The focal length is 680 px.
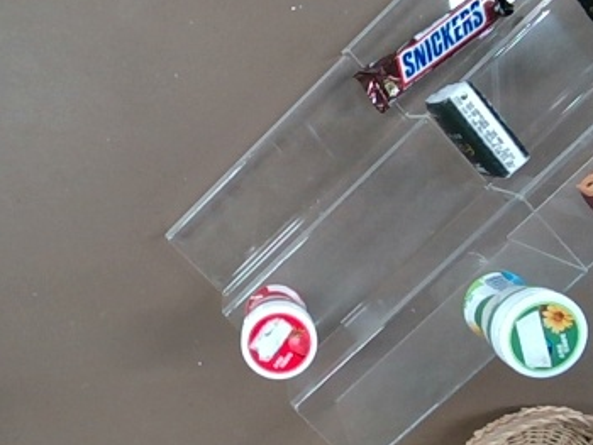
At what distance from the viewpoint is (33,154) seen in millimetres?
606

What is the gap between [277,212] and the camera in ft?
2.049

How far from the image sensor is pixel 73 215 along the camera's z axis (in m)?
0.614

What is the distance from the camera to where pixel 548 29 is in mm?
605

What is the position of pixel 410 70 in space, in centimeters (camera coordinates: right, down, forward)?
(8.6, -11.5, 52.2)

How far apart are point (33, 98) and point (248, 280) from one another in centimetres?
25.5

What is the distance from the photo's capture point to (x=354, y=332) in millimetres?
619

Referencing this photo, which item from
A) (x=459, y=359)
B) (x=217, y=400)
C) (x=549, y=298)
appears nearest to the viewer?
(x=549, y=298)

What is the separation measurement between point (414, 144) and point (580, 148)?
0.140 metres

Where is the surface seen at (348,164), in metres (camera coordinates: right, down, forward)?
(0.047, -0.052, 0.621)

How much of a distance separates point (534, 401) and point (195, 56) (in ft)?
1.493

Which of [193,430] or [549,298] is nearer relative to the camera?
[549,298]

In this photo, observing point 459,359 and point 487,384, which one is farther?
point 487,384

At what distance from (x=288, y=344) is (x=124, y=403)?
0.881 feet

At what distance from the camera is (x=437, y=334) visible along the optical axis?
0.608 meters

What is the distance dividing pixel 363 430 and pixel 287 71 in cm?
33.0

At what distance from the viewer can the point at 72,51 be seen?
1.958ft

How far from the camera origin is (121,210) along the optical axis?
2.020ft

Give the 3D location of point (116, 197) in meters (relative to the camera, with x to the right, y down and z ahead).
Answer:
(-0.167, -0.024, 0.614)

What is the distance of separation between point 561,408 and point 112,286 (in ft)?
1.419

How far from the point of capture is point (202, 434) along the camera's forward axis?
641mm

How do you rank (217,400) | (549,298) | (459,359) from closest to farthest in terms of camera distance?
(549,298) → (459,359) → (217,400)

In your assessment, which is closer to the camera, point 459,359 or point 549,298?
point 549,298
